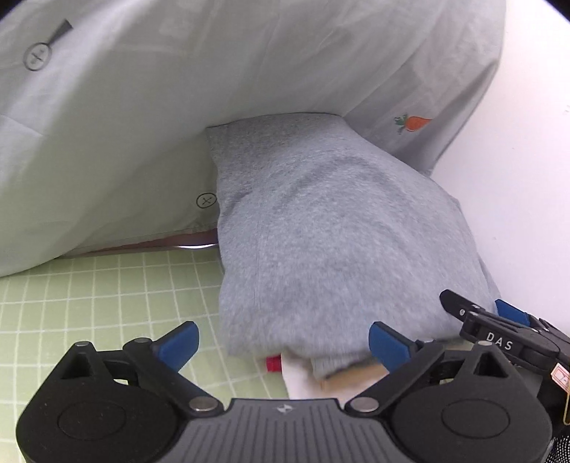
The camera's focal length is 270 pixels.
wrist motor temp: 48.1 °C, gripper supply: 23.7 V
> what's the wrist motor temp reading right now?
The wrist motor temperature is 48.1 °C.
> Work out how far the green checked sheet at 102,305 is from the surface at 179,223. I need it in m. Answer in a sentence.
The 3D distance between the green checked sheet at 102,305 and the surface at 179,223 comes to 0.171 m.
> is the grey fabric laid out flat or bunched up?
Bunched up
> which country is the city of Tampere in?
Finland
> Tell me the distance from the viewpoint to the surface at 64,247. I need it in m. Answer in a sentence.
The distance from the camera to the surface at 64,247 is 0.272 m.
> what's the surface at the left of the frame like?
It's a pale green surface with a grid of light lines.
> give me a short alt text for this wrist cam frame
Grey cloth in front of a robot gripper
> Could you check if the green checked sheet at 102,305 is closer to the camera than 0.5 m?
yep
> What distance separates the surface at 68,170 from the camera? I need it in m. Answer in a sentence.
The surface at 68,170 appears at a camera distance of 0.207 m.
